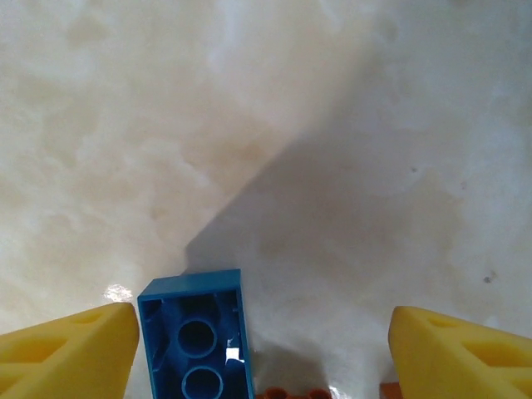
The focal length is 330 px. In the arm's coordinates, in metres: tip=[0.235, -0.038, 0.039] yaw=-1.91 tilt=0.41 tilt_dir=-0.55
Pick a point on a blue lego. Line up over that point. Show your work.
Blue lego: pixel (195, 341)
Spot straight below the gripper: (255, 288)
Error right in the picture ≈ -0.020 m
Error up in the picture ≈ -0.011 m
Picture right, in the arm's axes = (cos(yaw), sin(yaw)) = (cos(-1.91), sin(-1.91)) = (-0.333, -0.943)
Picture up, in the arm's axes = (-sin(yaw), cos(yaw)) = (0.943, -0.333)
Move = error right * picture right + error up * picture up = -0.020 * (-0.333, -0.943) + (-0.011) * (0.943, -0.333) = (-0.004, 0.023) m
Target = tip + move = (0.235, -0.038) + (-0.004, 0.023) = (0.231, -0.015) m
Distance to move = sqrt((-0.004)^2 + 0.023^2) = 0.023 m
Lined up before moving (within 0.02 m)? 0.023 >= 0.02, so no
